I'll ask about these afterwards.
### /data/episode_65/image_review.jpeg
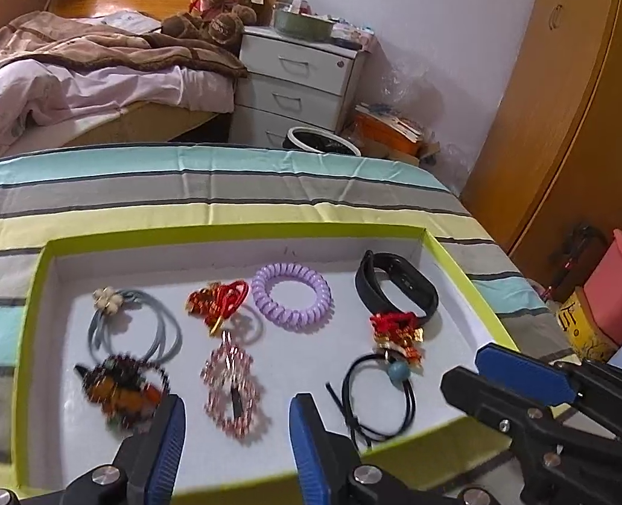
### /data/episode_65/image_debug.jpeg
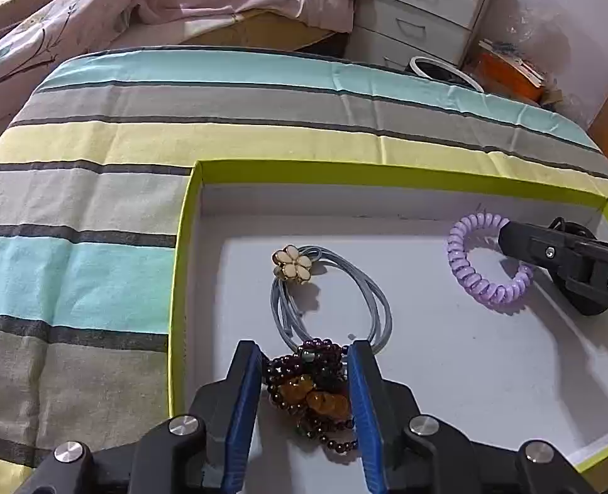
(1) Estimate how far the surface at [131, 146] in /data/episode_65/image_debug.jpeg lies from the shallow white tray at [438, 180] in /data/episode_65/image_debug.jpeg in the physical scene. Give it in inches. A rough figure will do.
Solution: 7
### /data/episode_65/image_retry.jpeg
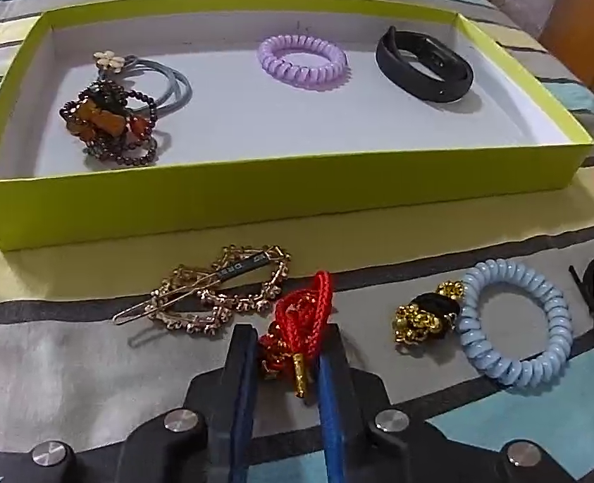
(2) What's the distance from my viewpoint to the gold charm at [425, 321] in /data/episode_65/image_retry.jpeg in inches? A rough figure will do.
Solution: 5
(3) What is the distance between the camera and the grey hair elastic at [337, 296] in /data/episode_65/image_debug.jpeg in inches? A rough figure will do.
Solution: 6
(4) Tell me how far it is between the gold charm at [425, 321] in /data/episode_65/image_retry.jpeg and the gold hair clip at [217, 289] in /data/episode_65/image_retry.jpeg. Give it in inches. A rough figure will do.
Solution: 3
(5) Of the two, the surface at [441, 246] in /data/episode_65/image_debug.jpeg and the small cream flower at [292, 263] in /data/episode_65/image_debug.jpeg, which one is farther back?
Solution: surface at [441, 246] in /data/episode_65/image_debug.jpeg
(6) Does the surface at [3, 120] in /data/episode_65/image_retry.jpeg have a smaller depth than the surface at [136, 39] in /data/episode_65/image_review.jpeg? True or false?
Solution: True
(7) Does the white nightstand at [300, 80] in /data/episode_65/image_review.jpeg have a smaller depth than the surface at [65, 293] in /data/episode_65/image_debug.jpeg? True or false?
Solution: False
